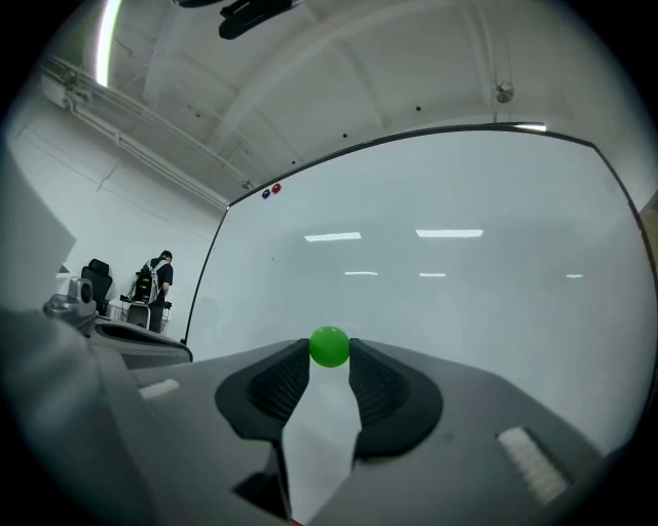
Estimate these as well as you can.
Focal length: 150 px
Estimate the camera's range to pixel (448, 334). Answer in centimetres. Format: JSON
Answer: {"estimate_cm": 12.1}
Give the depth of the round green magnet located at (330, 345) relative to the camera. Answer in centimetres. Format: JSON
Answer: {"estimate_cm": 10.5}
In three-dimensional space, how far apart are the round green magnet located at (330, 345) and pixel (422, 304) (centimetres)? Format: JSON
Answer: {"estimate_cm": 10.4}
How far away from the viewer does pixel (422, 304) sit (centimetres)? Format: JSON
Answer: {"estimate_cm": 14.4}
